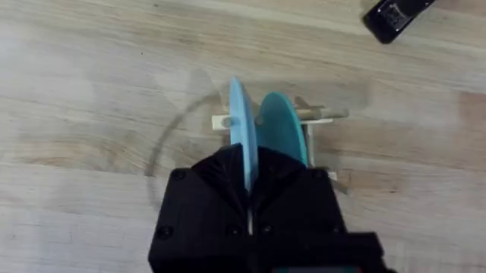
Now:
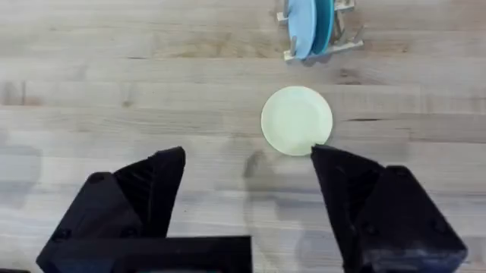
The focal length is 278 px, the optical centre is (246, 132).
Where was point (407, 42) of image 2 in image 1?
[398, 178]
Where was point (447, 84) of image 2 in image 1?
[437, 243]
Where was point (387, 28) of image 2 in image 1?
[375, 154]
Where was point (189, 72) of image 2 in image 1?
[56, 192]
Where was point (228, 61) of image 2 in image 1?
[127, 179]
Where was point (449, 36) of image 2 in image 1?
[451, 175]
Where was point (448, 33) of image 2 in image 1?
[450, 171]
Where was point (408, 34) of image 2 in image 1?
[401, 166]
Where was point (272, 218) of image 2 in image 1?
out of view
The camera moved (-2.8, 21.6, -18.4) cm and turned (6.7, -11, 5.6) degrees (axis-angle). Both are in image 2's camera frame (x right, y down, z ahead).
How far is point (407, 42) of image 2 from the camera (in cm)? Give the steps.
Match in image 1: (398, 178)
Lens distortion: small
With the camera's turn undone = (398, 178) rotated by (-6.7, 11, -5.6) degrees = (488, 201)
Parallax in y = 201 - 42 = 159 px
Pixels from centre = 201 - 132 = 69 px
Depth = (focal length * move down - pixels from centre * move ahead) / parallax = (278 * 21.6 - 69 * (-18.4)) / 159 = (6004.8 - (-1269.6)) / 159 = 7274.4 / 159 = 45.8 cm
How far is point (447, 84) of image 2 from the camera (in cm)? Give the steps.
Match in image 1: (437, 243)
Lens distortion: small
With the camera's turn undone = (437, 243) rotated by (-6.7, 11, -5.6) degrees = (560, 281)
Parallax in y = 281 - 84 = 197 px
Pixels from centre = 281 - 132 = 149 px
Depth = (focal length * move down - pixels from centre * move ahead) / parallax = (278 * 21.6 - 149 * (-18.4)) / 197 = (6004.8 - (-2741.6)) / 197 = 8746.4 / 197 = 44.4 cm
